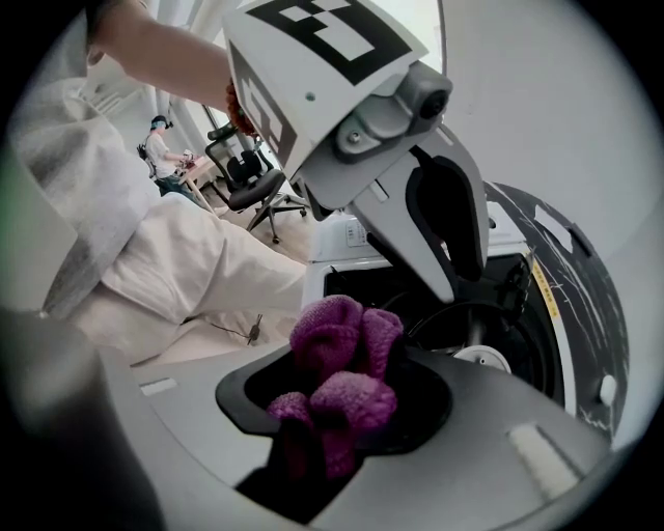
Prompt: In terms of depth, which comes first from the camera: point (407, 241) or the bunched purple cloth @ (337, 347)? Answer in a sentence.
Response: The nearer one is the bunched purple cloth @ (337, 347).

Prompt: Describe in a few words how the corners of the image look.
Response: Dark, with heavy fisheye vignetting

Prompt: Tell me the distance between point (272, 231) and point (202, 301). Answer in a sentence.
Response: The distance is about 1356 mm.

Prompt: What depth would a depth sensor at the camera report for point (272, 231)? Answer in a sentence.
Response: That's 1473 mm.

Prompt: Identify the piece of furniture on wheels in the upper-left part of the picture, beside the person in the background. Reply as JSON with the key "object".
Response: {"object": "office chair"}

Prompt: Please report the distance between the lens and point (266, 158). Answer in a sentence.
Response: Its depth is about 1270 mm.

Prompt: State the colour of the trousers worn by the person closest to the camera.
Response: The trousers are white or off-white.

